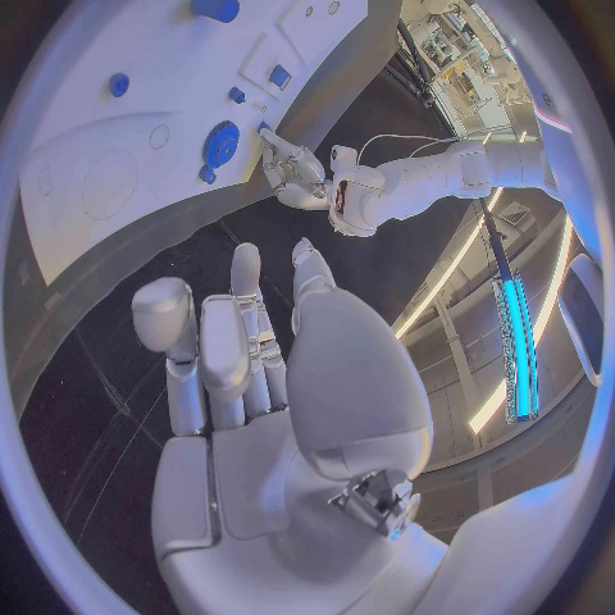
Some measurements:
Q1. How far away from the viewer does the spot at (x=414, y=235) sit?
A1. Approximately 1051 millimeters.

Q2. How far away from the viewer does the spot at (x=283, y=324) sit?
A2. Approximately 824 millimeters.

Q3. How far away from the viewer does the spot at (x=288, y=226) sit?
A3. Approximately 914 millimeters.

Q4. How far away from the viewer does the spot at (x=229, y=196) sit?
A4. Approximately 360 millimeters.

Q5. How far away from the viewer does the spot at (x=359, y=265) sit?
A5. Approximately 1105 millimeters.

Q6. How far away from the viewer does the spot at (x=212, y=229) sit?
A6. Approximately 715 millimeters.

